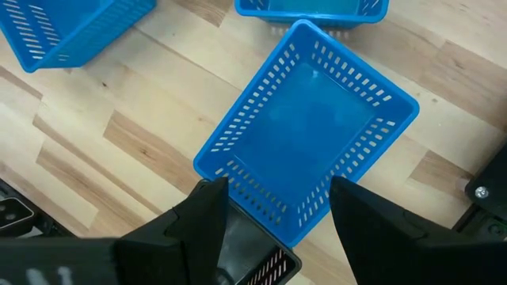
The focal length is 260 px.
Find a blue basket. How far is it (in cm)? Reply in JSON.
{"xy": [319, 115], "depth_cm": 25.4}
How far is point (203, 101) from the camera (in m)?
0.280
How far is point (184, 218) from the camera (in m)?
0.068
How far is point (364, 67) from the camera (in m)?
0.188
